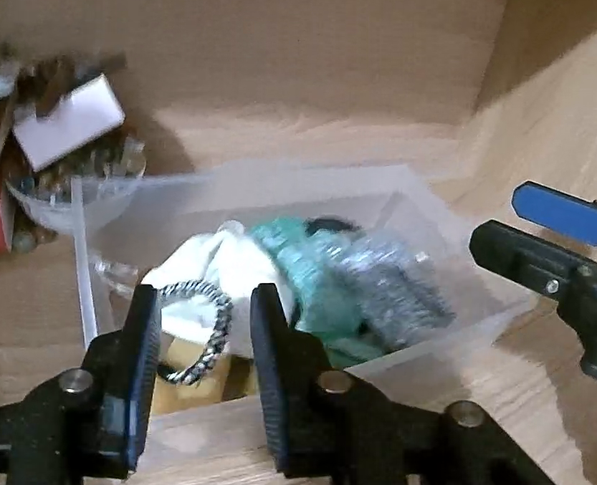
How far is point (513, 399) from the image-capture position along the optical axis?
271 millimetres

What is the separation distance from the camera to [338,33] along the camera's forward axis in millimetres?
360

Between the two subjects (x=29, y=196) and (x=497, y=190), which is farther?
(x=497, y=190)

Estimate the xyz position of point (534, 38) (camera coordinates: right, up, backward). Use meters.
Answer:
(0.282, 0.214, -0.411)

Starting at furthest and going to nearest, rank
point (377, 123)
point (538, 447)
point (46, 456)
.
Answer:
1. point (377, 123)
2. point (538, 447)
3. point (46, 456)

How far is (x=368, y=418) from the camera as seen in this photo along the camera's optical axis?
0.073m

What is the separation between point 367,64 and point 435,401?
0.981 ft

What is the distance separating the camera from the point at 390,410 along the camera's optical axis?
2.97 inches

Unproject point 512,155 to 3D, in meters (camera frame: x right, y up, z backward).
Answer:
(0.263, 0.094, -0.479)

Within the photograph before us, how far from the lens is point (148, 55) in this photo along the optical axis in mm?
302

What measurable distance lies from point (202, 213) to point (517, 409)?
0.840 ft

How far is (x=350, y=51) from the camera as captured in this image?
0.377 meters

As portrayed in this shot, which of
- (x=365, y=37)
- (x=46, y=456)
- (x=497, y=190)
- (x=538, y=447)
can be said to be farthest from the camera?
(x=497, y=190)

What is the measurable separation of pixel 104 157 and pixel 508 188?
0.449 metres

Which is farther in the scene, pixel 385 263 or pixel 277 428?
pixel 385 263

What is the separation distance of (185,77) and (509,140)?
38.1 cm

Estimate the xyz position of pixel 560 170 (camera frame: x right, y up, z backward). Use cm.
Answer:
(29.4, 6.7, -42.1)

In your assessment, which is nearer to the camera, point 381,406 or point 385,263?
point 381,406

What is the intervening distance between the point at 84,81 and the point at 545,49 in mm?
462

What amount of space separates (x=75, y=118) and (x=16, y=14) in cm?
10.4

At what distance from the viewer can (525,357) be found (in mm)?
304

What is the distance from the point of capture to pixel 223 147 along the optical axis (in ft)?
1.255

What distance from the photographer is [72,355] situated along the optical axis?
0.227 m
